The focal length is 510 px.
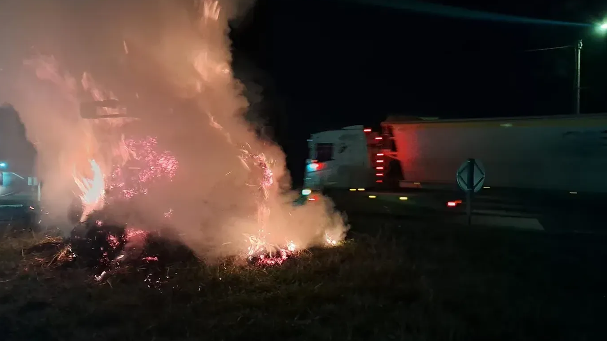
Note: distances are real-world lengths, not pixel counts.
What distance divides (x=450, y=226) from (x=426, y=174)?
4816mm

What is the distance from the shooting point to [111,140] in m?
8.71

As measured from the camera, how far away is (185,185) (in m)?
8.35

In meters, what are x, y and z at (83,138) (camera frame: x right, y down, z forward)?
(-3.96, -0.58, 9.35)

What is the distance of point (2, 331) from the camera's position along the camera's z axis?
17.1 ft

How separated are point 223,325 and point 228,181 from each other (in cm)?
355

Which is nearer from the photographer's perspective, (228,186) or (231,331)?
(231,331)

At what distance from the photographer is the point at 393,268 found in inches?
286

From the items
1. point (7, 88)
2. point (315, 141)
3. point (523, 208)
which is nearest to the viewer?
point (7, 88)

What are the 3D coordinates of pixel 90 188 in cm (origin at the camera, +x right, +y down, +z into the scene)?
(-383, 32, 934)

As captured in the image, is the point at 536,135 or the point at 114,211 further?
the point at 536,135

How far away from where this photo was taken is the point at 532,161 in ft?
49.5

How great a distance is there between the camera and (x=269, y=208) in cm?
854

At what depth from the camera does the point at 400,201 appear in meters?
14.9

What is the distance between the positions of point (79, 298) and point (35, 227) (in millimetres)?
5539

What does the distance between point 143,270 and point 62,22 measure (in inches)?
170

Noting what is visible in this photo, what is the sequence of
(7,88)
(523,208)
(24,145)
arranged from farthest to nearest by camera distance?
(24,145) → (523,208) → (7,88)

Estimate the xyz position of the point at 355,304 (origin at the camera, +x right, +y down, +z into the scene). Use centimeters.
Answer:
(58, 150, 574)

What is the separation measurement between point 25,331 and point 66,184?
567 cm

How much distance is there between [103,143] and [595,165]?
502 inches

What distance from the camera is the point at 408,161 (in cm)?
1670

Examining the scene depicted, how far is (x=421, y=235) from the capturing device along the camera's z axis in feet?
34.1

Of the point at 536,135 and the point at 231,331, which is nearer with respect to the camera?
the point at 231,331
